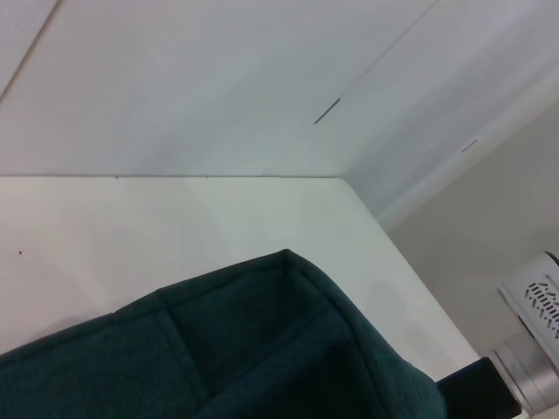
- Camera-to-spot at pixel (x=301, y=22) range (meters)?
- Approximately 0.443 m
- Camera-wise, the spot at pixel (x=116, y=127) or the spot at pixel (x=284, y=112), which is closer?
- The spot at pixel (x=116, y=127)
- I'm trying to tell which is farther from the camera, the spot at pixel (x=481, y=77) or the spot at pixel (x=97, y=67).
- The spot at pixel (x=481, y=77)
- What's the camera's distance to the spot at pixel (x=224, y=217) (meters)?
- Approximately 0.573 m
- Is the camera more than 0.5 m away from the spot at pixel (x=271, y=236)?
- Yes
